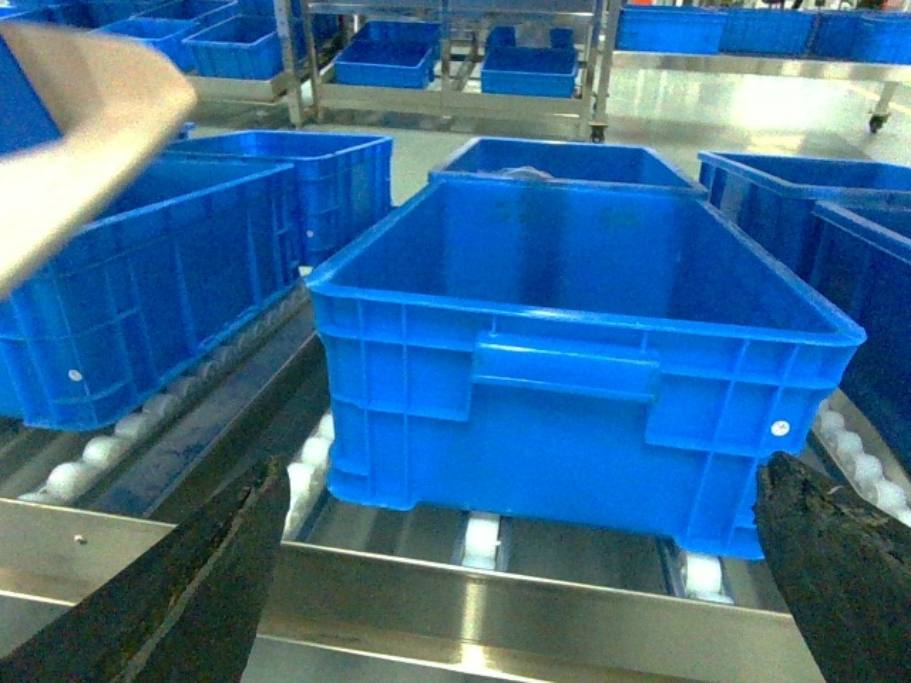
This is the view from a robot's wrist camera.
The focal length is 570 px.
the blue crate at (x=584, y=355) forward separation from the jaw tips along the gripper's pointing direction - 0.20 m.
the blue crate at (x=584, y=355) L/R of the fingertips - Right.
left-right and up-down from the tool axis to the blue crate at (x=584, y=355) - 0.05 m to the right, 0.09 m down.
